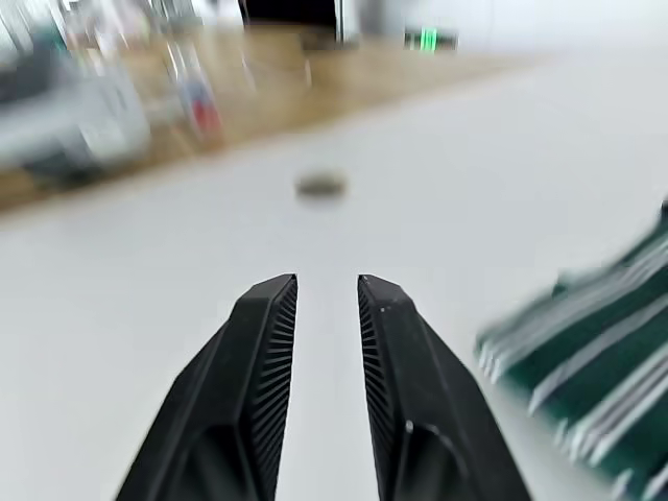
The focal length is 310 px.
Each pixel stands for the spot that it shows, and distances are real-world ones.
Please give distance of the point at (289,294) from the point at (291,278).
0.9 cm
How far back from the lens is the point at (289,294)?
A. 1.2 cm
B. 8.2 cm
C. 4.4 cm
D. 2.3 cm
B
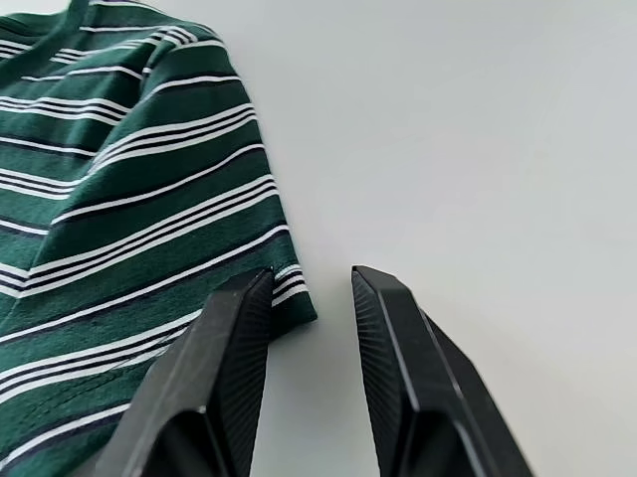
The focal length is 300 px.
Please give distance of the point at (110,35) from the point at (35,110).
A. 5.4 cm
B. 3.3 cm
A
How far back from the lens is the point at (356,321)?
A. 4.9 cm
B. 2.5 cm
C. 9.8 cm
C
